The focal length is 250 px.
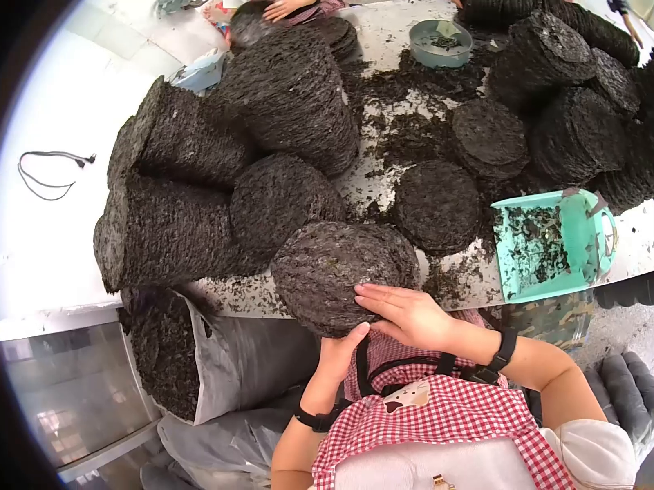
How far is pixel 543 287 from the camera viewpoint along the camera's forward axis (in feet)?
1.47

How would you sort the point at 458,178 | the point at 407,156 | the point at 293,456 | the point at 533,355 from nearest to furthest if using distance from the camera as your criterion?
the point at 533,355, the point at 293,456, the point at 458,178, the point at 407,156

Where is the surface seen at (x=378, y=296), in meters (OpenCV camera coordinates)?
(0.071, 0.072, 0.344)

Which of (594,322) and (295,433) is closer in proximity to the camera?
(295,433)

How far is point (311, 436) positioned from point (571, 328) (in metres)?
0.87

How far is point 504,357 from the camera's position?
0.839ft

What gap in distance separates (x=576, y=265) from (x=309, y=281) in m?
0.65

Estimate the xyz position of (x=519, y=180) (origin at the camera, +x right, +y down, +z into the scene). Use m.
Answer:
(0.476, -0.171, 0.482)

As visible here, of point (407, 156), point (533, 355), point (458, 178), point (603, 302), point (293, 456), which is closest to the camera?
point (533, 355)

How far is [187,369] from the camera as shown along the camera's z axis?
62.7 cm

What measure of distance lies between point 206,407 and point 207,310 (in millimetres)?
331

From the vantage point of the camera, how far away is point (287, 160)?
471 millimetres

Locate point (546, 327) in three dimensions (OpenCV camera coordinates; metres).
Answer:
(0.700, 0.273, 0.545)

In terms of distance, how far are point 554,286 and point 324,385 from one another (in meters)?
0.58

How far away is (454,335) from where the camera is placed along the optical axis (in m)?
0.29

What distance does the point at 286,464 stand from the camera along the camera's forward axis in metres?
0.28

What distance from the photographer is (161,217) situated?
0.35 m

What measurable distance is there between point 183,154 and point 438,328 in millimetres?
535

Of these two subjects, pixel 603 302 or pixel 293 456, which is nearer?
pixel 293 456

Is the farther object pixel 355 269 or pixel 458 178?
pixel 458 178

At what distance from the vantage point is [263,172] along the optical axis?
488mm

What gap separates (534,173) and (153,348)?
46.21 inches

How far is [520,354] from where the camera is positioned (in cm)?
24.8
